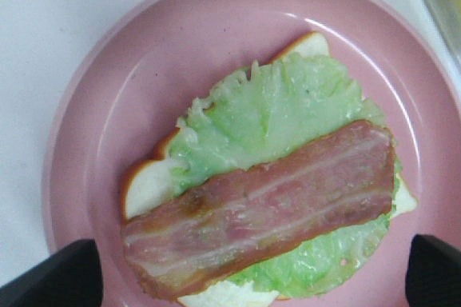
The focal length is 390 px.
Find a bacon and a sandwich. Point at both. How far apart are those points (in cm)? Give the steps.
Bacon: at (240, 219), depth ≈ 17.9 cm
Sandwich: at (274, 189), depth ≈ 18.1 cm
Gap in the image plane ≈ 2.1 cm
Depth gap = 18.1 - 17.9 = 0.2 cm
Distance = √(gap in the image plane² + depth gap²) = √(2.1² + 0.2²) = 2.1 cm
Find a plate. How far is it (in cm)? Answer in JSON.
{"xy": [162, 57], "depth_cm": 18.8}
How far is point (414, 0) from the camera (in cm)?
23.3
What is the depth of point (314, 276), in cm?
19.5
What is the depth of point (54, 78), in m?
0.19
